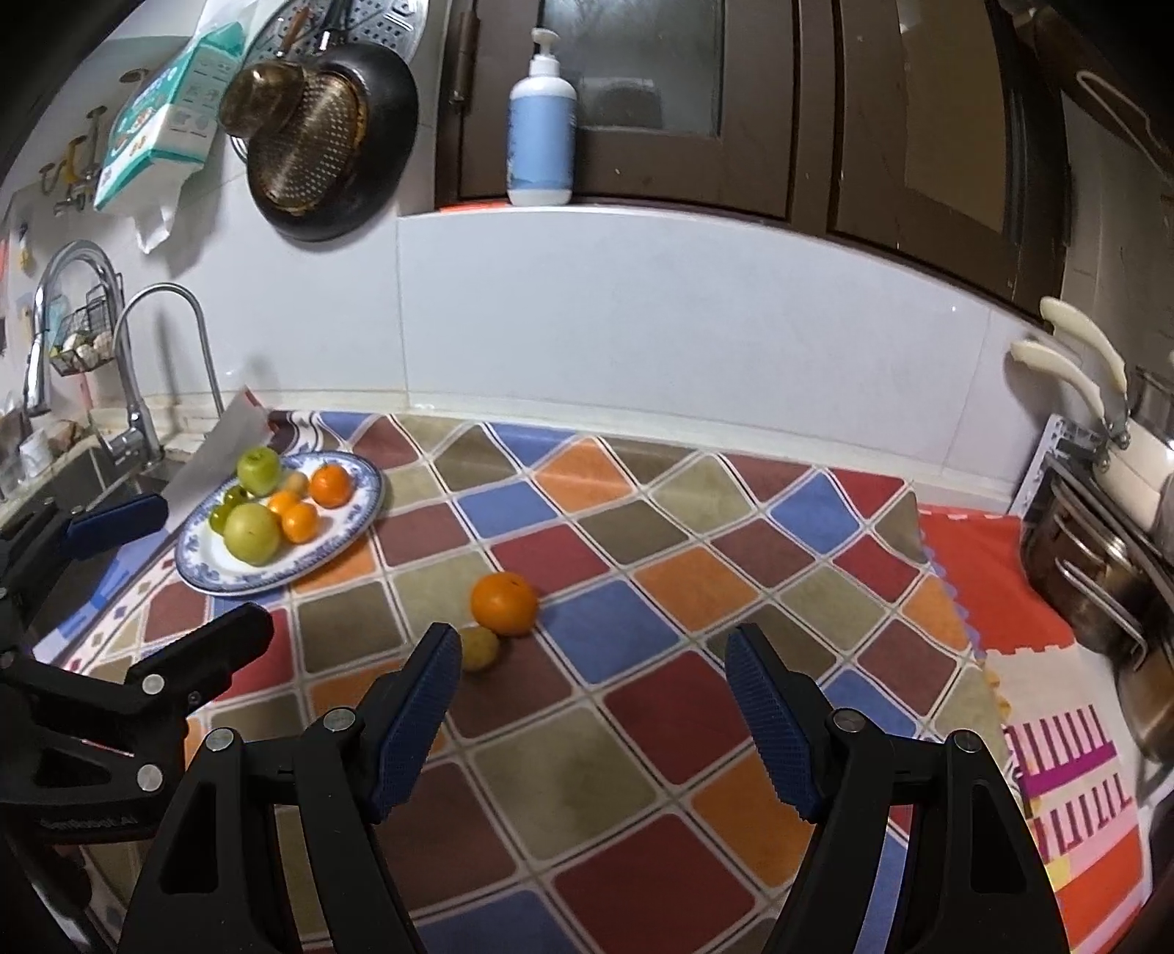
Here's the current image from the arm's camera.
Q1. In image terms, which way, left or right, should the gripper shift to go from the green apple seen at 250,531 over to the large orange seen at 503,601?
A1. Right

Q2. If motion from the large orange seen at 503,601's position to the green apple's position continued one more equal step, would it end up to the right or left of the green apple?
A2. Left

